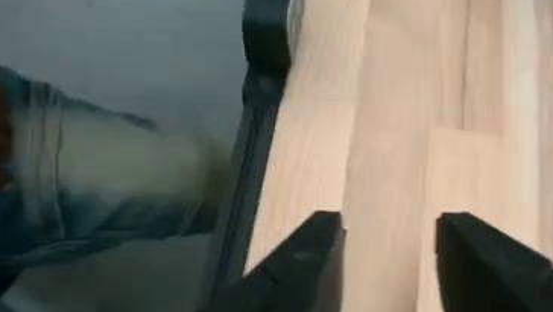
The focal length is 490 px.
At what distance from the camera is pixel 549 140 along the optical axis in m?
0.285

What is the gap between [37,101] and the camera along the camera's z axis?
616 millimetres

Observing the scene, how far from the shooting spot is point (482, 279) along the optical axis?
0.073m

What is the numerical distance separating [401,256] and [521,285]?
0.660 ft

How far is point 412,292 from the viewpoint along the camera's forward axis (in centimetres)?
25.0

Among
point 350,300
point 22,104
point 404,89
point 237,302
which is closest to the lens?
point 237,302

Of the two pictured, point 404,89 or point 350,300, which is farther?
point 404,89

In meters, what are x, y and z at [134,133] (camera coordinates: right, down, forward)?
(-0.177, -0.030, 0.648)

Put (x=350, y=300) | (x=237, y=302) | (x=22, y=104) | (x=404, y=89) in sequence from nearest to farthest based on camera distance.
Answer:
1. (x=237, y=302)
2. (x=350, y=300)
3. (x=404, y=89)
4. (x=22, y=104)

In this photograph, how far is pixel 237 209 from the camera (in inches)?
10.44

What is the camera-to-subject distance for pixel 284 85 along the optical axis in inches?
11.95

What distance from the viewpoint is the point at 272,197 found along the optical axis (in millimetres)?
272

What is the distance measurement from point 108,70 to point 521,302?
1298 millimetres

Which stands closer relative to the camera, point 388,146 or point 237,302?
point 237,302

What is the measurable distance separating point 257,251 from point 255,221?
0.016 meters

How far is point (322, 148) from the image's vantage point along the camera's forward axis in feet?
0.932

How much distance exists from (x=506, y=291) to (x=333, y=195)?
20.8 cm

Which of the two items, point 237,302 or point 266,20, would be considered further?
point 266,20

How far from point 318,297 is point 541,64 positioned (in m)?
0.308

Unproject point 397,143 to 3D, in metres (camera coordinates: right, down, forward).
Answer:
(0.073, -0.007, 0.285)

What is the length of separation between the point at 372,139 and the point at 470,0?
0.136m

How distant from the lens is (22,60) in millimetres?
1273

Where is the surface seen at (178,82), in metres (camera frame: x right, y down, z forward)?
(-0.238, -0.182, 1.249)
